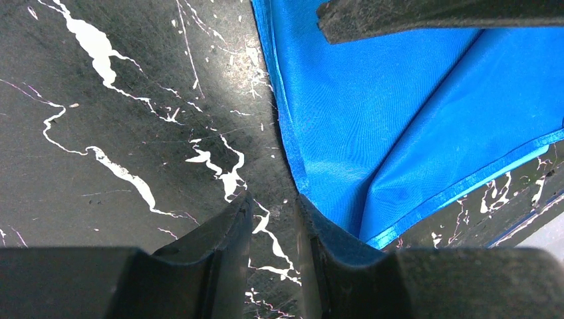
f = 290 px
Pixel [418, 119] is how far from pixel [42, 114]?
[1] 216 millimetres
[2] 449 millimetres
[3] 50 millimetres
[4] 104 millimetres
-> [1]
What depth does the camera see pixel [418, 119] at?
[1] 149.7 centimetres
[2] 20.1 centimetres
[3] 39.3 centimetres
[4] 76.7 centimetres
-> [2]
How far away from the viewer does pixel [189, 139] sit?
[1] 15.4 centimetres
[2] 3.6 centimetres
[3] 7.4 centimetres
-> [1]
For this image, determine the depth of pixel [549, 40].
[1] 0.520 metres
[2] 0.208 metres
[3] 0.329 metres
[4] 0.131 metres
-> [2]
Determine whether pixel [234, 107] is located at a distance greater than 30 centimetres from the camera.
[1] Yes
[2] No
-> [2]
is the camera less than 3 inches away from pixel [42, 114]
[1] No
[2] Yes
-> [1]
